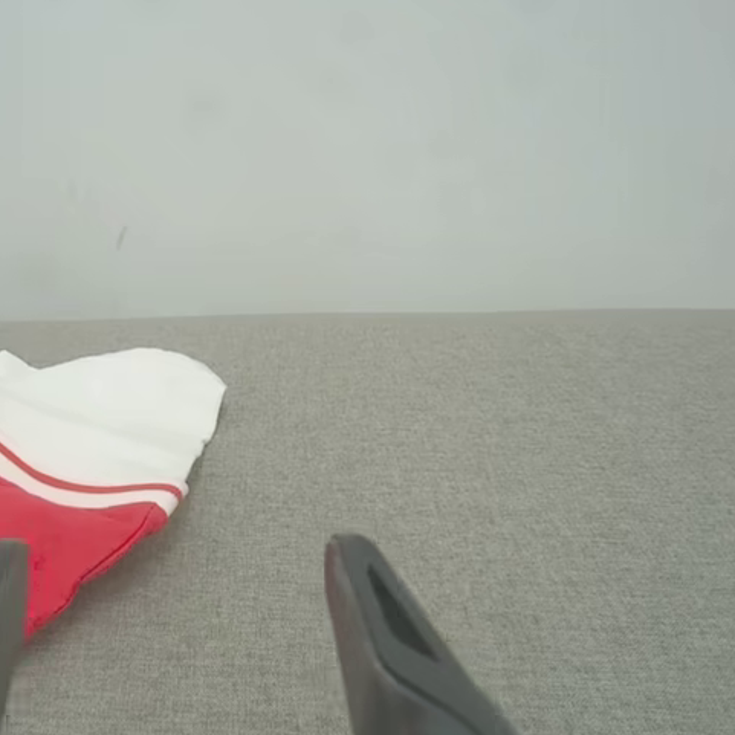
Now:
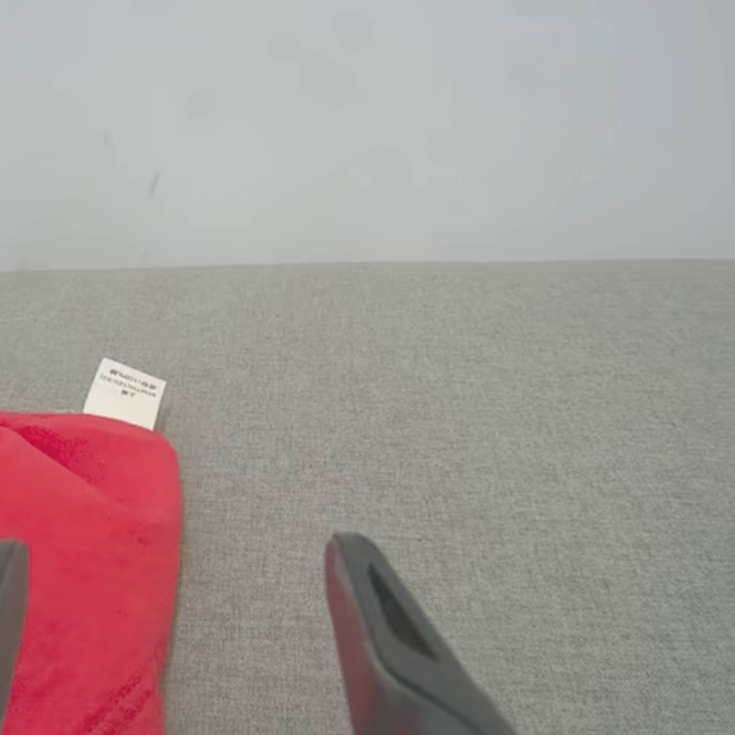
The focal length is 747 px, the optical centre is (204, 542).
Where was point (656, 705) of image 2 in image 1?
[581, 732]
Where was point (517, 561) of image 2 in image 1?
[454, 599]
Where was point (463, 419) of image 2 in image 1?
[407, 465]
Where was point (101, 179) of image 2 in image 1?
[71, 233]
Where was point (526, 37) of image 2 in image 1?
[469, 103]
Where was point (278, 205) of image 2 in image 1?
[241, 258]
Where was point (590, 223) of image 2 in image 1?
[536, 275]
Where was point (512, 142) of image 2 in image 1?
[460, 200]
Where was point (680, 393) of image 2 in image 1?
[610, 438]
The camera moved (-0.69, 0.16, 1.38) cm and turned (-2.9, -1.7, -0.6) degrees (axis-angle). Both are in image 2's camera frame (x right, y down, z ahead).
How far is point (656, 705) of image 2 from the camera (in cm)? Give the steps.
Match in image 1: (581, 732)
Lens distortion: small
With the camera's turn undone = (581, 732) rotated by (2.9, 1.7, 0.6) degrees = (603, 699)
Shift in x = 603 - 656 = -53 px
Pixels from centre = 603 - 204 = 399 px
Depth = (focal length · move right - pixels from centre · move ahead) / shift = (747 · (-0.69) - 399 · 1.38) / (-53) = (-515.43 - 550.62) / (-53) = -1066.05 / (-53) = 20.1 cm
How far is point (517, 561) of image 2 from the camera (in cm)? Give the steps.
Match in image 1: (454, 599)
Lens distortion: small
With the camera's turn undone = (454, 599) rotated by (2.9, 1.7, 0.6) degrees = (478, 564)
Shift in x = 478 - 517 = -39 px
Pixels from centre = 478 - 204 = 274 px
Depth = (focal length · move right - pixels from centre · move ahead) / shift = (747 · (-0.69) - 274 · 1.38) / (-39) = (-515.43 - 378.12) / (-39) = -893.55 / (-39) = 22.9 cm
